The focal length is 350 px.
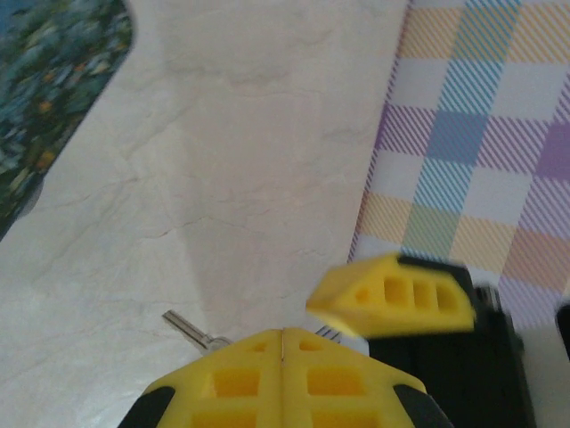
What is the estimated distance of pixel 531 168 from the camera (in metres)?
0.572

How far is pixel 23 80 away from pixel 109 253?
0.152 m

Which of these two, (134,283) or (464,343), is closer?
(464,343)

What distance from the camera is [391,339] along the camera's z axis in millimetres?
173

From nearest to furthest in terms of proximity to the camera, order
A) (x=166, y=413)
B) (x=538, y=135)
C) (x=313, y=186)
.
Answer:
(x=166, y=413) → (x=313, y=186) → (x=538, y=135)

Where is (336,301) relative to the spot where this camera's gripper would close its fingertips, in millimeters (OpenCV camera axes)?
(18, -6, 26)

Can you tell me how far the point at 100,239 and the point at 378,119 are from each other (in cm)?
51.5

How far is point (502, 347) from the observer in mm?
140

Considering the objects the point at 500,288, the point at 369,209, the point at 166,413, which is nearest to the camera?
the point at 166,413

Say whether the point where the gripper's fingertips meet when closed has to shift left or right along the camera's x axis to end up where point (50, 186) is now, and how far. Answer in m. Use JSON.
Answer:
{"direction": "left", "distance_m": 0.133}

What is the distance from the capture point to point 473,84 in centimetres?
60.5

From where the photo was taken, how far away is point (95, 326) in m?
0.250

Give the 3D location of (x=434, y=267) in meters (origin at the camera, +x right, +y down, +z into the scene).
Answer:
(0.061, 0.021, 0.139)

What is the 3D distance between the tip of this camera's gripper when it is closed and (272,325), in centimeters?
40.8

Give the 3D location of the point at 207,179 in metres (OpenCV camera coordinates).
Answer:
(-0.063, -0.031, 0.305)

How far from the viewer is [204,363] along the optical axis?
0.071 meters

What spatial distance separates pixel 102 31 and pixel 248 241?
27.3cm

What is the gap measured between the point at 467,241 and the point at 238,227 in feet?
1.542

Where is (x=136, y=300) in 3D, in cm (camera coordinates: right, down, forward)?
(-11.3, 6.8, 27.6)

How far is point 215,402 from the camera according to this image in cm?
5.8

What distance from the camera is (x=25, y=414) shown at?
22.4 cm

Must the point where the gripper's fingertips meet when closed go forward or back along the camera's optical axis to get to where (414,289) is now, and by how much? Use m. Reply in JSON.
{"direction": "forward", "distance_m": 0.042}

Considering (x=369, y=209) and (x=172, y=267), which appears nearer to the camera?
(x=172, y=267)

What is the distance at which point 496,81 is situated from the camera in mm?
587

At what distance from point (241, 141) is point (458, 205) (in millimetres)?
476

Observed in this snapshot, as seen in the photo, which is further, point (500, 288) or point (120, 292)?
point (500, 288)

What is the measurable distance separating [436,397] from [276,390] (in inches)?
4.84
